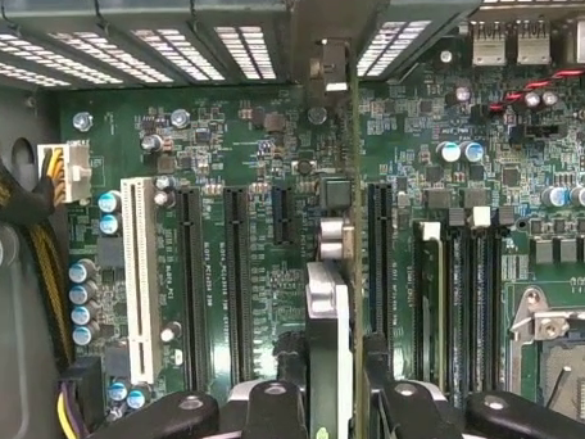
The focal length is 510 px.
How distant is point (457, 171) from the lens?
0.705 ft

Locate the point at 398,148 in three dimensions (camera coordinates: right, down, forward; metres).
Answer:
(0.045, -0.031, 0.214)

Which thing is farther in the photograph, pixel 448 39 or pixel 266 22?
pixel 448 39

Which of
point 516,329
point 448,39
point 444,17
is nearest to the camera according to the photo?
point 444,17

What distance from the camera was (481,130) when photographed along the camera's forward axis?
21.3cm

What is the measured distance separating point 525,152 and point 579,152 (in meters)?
0.024

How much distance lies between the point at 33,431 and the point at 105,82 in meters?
0.142

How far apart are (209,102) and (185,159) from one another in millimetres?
27

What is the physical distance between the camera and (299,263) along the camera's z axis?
22.0 centimetres

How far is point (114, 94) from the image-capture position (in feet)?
0.702

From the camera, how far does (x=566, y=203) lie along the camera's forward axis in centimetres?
21.5

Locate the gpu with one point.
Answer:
(329,315)

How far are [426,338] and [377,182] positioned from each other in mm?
71

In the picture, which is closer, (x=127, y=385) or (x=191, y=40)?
(x=191, y=40)

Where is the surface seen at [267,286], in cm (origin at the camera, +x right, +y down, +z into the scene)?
(-1.1, 2.9, 22.2)

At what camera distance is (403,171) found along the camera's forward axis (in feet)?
0.706

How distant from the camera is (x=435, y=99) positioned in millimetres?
212

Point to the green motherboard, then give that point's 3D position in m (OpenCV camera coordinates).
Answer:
[216, 149], at (-0.033, -0.030, 0.216)

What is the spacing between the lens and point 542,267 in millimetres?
219
